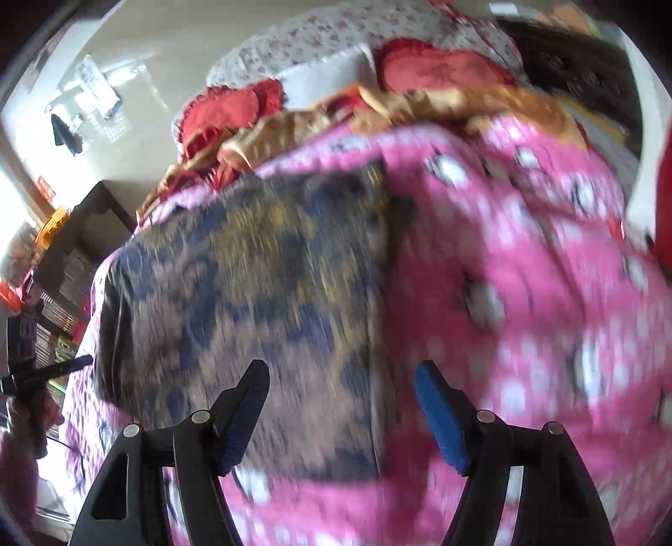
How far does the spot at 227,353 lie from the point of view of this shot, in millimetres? Looks like 190 mm.
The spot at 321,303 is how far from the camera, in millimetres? It's roughly 167 mm from the lens.
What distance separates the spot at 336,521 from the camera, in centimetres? Maybe 12.0 cm.
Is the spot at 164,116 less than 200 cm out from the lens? Yes.
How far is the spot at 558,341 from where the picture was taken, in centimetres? Its depth is about 13.3 cm.
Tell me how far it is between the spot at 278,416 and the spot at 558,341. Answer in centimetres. 20.2 cm
